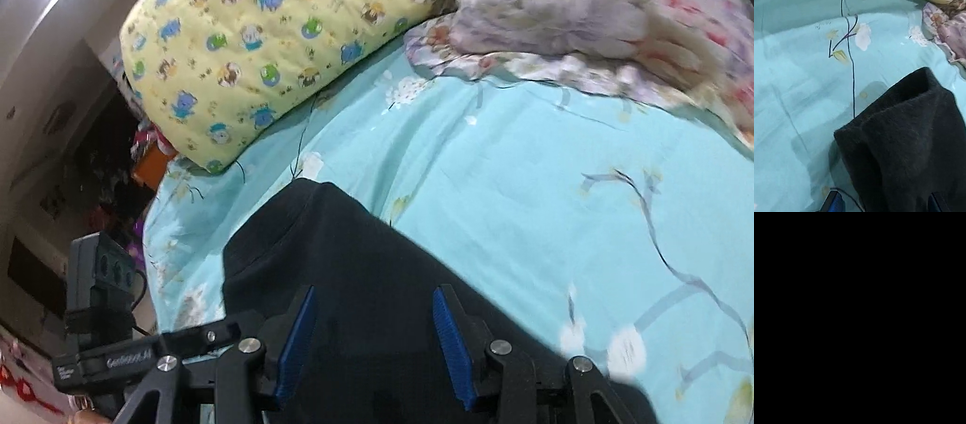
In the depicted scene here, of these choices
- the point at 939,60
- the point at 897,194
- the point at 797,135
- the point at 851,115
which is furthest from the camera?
the point at 939,60

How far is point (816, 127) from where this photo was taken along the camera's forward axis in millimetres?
130

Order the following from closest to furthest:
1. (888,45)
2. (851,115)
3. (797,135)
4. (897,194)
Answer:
(897,194)
(797,135)
(851,115)
(888,45)

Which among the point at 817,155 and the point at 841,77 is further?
the point at 841,77

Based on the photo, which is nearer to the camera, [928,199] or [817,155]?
[928,199]

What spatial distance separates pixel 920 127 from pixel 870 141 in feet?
0.10

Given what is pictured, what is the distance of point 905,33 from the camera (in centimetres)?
27.0

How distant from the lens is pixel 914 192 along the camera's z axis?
9.7 cm

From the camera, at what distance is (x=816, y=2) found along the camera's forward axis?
184 mm

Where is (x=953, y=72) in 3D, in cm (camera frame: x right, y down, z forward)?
(16.0, -6.6, 30.2)

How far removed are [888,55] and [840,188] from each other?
160 mm

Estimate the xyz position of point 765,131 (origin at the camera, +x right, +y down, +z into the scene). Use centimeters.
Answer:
(-6.0, 1.3, 10.9)

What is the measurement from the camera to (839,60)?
0.17 meters

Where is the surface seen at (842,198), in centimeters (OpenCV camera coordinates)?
(-1.2, 5.9, 11.2)

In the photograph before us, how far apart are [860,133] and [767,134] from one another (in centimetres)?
5.9

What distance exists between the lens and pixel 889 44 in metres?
0.23

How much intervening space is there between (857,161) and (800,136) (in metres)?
0.04

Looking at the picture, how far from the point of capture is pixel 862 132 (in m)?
0.11

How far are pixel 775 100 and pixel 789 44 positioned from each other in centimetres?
5.3

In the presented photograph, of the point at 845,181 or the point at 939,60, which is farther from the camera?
the point at 939,60

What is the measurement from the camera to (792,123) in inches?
4.79

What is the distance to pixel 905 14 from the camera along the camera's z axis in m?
0.27

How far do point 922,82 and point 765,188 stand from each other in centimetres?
13.4
